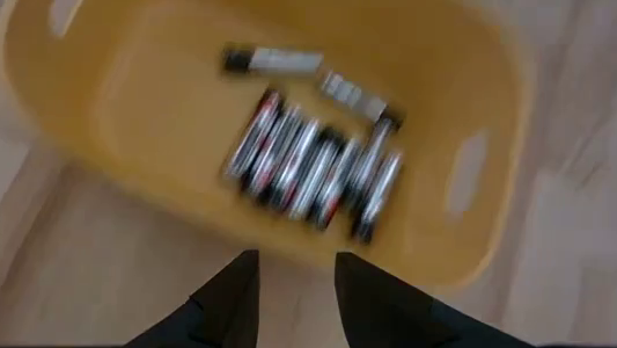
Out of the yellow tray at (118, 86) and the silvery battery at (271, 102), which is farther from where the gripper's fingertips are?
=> yellow tray
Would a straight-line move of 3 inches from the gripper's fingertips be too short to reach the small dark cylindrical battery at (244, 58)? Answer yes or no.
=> yes
